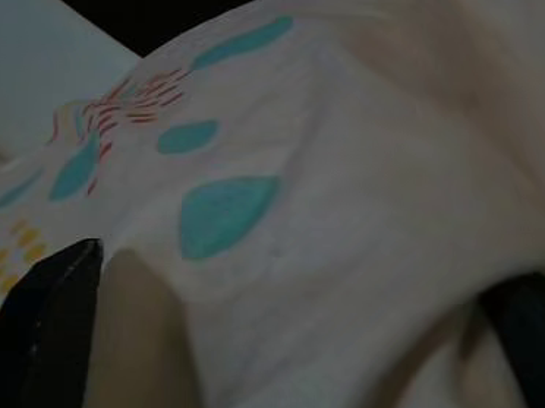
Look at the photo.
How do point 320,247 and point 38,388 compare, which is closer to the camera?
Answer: point 38,388
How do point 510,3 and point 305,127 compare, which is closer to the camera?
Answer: point 305,127
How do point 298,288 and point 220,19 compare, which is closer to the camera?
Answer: point 298,288
